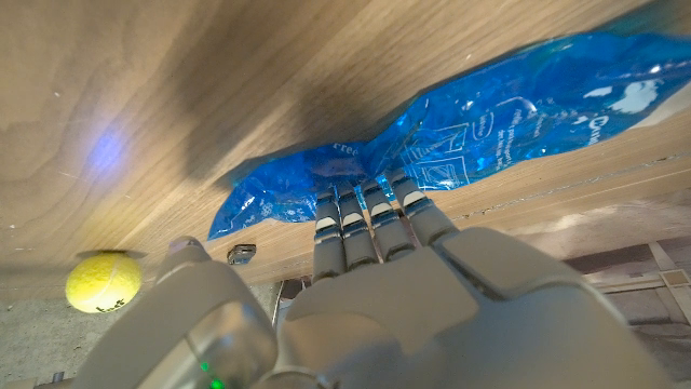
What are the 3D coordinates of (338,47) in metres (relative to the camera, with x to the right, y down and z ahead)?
(-0.001, -0.053, 0.090)

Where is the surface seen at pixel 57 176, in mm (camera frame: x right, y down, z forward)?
(-170, -13, 145)

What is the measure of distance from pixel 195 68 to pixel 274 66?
0.031 meters

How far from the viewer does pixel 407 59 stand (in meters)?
0.097

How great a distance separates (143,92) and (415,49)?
0.113 meters

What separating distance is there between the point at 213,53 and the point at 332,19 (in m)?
0.046

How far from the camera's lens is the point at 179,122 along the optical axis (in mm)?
116

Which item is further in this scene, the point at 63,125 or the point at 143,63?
the point at 63,125

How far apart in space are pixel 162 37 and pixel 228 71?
0.86 inches

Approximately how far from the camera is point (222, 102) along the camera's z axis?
0.108 m

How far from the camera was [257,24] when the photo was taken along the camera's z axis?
0.082m

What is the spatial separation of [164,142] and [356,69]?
105 mm

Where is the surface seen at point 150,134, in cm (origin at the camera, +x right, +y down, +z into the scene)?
(-9.6, -3.1, 12.1)

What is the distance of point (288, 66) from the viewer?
96mm

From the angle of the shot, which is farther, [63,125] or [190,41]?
[63,125]

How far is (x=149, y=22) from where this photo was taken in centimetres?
7.9

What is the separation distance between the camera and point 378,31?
0.087 metres

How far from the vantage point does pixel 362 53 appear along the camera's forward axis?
0.307 feet

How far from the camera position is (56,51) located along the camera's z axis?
8.6cm
